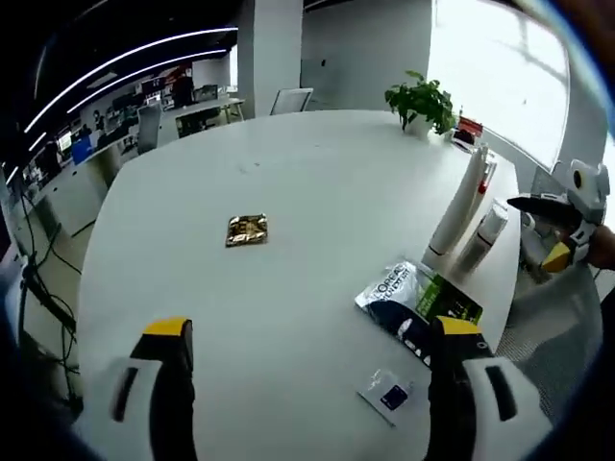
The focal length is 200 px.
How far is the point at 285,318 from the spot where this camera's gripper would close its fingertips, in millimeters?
96

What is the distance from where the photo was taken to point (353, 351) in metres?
0.177

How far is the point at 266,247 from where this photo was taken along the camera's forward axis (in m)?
0.281

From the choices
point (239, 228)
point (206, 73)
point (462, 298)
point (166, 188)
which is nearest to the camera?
point (462, 298)

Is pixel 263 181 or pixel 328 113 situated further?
pixel 328 113

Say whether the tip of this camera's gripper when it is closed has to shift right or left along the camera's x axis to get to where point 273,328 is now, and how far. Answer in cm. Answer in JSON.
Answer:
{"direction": "left", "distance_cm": 3.8}

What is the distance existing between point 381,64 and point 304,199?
278.5 cm

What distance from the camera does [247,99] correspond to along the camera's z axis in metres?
2.322

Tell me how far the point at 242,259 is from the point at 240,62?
10.265 feet

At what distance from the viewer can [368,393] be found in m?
0.142

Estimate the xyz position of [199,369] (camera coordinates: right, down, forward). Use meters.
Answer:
(-0.116, 0.144, 0.149)

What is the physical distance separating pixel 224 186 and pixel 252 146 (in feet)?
0.838

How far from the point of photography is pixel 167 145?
699mm

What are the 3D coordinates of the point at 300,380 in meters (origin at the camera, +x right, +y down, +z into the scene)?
(-0.011, 0.144, 0.154)

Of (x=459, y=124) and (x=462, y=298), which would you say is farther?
(x=459, y=124)

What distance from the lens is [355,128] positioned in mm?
806

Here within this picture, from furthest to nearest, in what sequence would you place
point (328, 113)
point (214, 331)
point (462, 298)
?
point (328, 113) > point (462, 298) > point (214, 331)

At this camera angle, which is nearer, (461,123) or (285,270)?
(285,270)

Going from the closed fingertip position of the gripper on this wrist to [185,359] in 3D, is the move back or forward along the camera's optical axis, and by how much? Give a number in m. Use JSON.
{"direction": "back", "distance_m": 0.061}

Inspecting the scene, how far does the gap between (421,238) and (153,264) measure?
0.434 metres

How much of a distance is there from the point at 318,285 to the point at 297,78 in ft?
10.210

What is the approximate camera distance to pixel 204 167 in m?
0.483

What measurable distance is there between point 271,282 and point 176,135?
225.3 centimetres

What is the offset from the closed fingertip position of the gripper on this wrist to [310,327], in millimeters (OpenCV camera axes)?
(2, 53, 73)

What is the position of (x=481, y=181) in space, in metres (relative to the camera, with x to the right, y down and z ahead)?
(0.226, -0.064, 0.192)

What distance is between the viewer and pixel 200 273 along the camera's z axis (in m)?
0.240

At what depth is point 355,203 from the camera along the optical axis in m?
0.366
